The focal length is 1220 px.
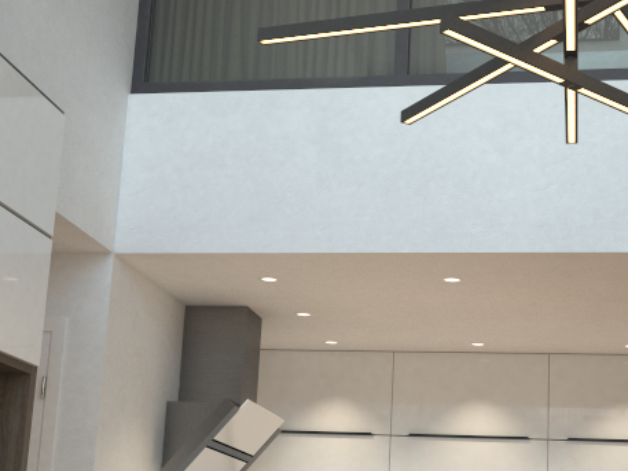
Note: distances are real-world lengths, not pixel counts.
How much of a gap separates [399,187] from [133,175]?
1.12 metres

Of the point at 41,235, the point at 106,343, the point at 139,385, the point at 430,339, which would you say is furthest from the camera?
the point at 430,339

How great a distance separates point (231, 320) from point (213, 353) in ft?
0.59

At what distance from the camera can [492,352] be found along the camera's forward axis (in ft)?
21.9

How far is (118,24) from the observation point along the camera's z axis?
202 inches

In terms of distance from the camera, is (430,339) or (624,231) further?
(430,339)

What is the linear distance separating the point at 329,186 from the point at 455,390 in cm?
216

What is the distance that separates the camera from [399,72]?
5030 millimetres

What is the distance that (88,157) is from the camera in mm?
4806

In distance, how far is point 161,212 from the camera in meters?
5.05

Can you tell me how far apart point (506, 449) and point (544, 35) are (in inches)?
183

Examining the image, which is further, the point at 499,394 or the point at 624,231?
the point at 499,394

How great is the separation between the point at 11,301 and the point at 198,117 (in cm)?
192

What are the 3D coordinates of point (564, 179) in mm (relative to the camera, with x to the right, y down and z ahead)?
(973, -218, 4736)

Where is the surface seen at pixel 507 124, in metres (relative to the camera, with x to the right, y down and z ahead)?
(0.77, -0.44, 4.85)

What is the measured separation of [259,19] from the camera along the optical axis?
5260 millimetres

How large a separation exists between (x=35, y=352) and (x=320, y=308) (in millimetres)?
2471

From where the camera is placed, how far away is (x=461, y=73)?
196 inches

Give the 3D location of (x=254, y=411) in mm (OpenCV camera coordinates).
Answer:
(-278, 829, 5706)

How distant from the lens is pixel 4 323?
131 inches

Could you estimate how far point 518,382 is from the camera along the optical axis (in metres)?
6.62

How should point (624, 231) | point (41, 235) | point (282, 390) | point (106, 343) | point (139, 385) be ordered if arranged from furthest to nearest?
point (282, 390) → point (139, 385) → point (106, 343) → point (624, 231) → point (41, 235)

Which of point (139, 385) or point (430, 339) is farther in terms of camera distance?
point (430, 339)
